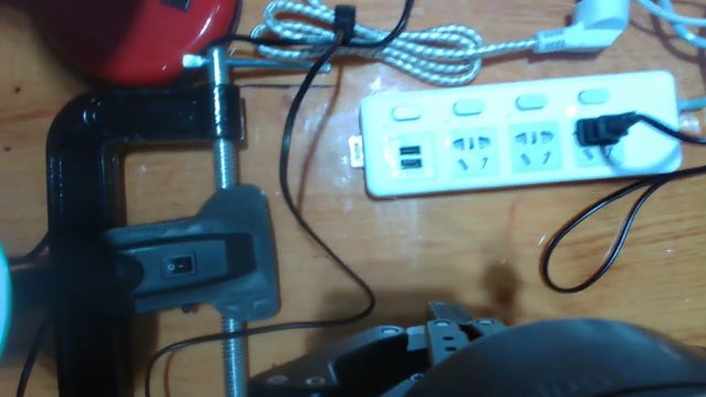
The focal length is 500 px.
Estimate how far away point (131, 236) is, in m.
0.315
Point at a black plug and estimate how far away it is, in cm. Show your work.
Pixel: (601, 130)
Edges: (576, 133), (628, 127)
Apparent size = √((628 − 576)² + (133 − 127)²) = 52 px
Actual size ≈ 3.3 cm
Depth = focal length × actual size ÷ apparent size = 500 × 3.3 ÷ 52 = 31.7 cm
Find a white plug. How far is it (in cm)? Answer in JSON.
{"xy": [587, 40], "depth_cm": 34.4}
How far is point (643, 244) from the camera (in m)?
0.367
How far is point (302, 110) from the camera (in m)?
0.369
